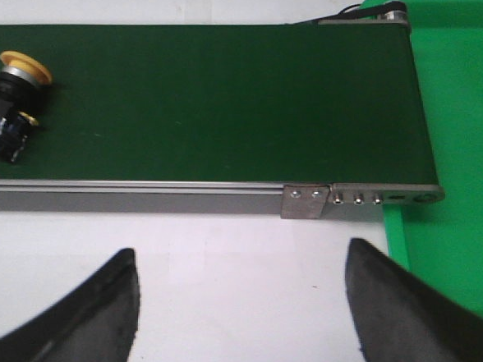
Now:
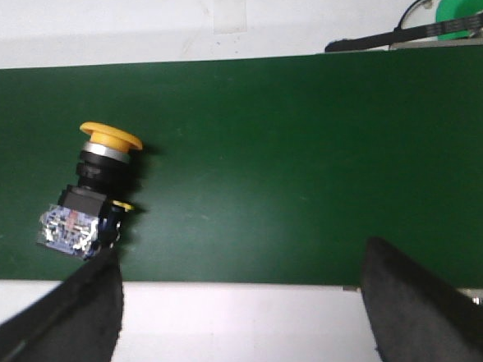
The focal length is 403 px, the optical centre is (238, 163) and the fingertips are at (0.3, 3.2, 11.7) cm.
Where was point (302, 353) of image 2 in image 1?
[246, 268]
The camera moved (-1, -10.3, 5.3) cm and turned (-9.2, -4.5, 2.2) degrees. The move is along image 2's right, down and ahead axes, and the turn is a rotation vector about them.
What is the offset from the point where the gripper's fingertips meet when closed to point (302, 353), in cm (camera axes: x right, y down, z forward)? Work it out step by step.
Match in image 1: (246, 268)
Lens distortion: small
Without the rotation = (246, 268) rotated by (9.2, 4.5, -2.2) degrees = (280, 200)
Shift in y = 200 - 353 = -153 px
Pixels from centre = 200 - 163 = 37 px
Depth = (focal length * move down - pixels from centre * move ahead) / shift = (403 * (-10.3) - 37 * 5.3) / (-153) = (-4150.9 - 196.1) / (-153) = -4347 / (-153) = 28.4 cm
Right of the camera ~ 4.5 cm
Down from the camera ~ 13.2 cm
Offset = (right, down, depth) - fingertips = (4.5, 13.2, 28.4) - (0.3, 3.2, 11.7) = (4.2, 10.0, 16.7) cm
If I closed now, would that point be between the fingertips? no
